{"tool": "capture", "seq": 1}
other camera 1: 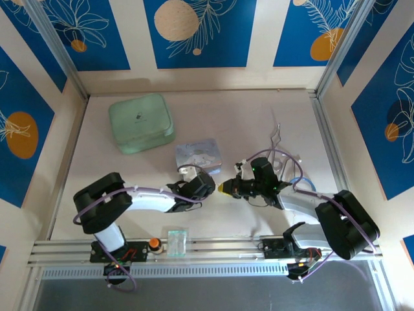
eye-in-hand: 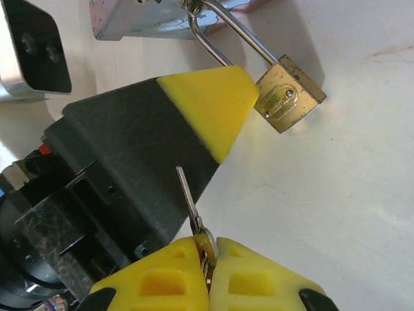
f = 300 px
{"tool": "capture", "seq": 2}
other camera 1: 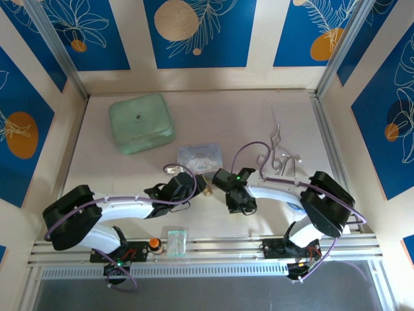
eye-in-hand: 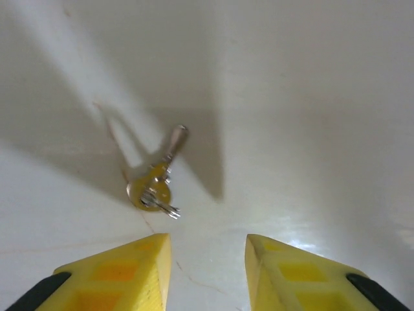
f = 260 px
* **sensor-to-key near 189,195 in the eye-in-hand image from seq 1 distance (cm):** 9.5
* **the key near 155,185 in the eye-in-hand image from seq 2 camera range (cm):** 9.1
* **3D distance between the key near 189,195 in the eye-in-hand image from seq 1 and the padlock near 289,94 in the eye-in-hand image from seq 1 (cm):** 6.3
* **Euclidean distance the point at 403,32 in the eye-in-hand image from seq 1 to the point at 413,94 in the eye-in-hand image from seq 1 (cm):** 2.1
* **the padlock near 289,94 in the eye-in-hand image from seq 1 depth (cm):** 12.5
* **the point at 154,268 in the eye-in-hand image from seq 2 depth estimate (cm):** 6.9
